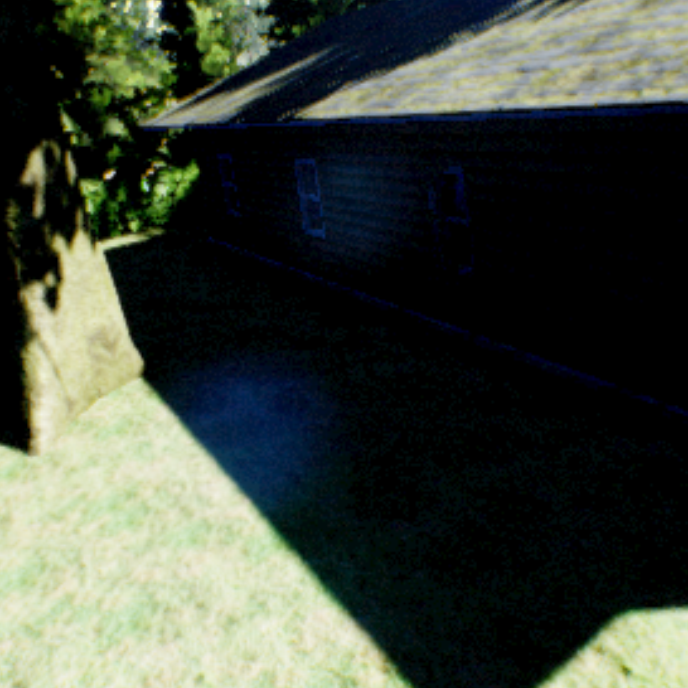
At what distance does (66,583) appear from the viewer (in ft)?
24.6

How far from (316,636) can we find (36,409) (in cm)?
588

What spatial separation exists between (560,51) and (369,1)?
28552 millimetres

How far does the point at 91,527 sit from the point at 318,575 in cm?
273

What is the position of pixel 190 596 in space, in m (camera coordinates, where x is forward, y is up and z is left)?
(7.09, -2.18, 1.37)

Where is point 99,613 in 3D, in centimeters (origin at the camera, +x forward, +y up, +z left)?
(700, -232, 214)

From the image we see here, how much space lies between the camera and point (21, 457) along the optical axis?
1037 centimetres

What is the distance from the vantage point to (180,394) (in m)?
11.8

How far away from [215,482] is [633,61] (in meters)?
6.09

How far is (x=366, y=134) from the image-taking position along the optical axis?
13506 mm

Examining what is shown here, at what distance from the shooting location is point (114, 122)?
27.1 meters

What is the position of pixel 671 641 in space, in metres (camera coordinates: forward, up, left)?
(5.93, -2.08, -2.29)

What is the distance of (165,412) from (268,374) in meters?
1.72

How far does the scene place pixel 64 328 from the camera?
37.0 ft

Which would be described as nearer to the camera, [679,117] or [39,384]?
[679,117]

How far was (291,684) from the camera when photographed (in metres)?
5.94

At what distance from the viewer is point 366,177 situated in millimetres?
13898

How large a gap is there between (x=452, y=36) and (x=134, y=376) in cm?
741

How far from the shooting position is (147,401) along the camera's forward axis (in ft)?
38.4
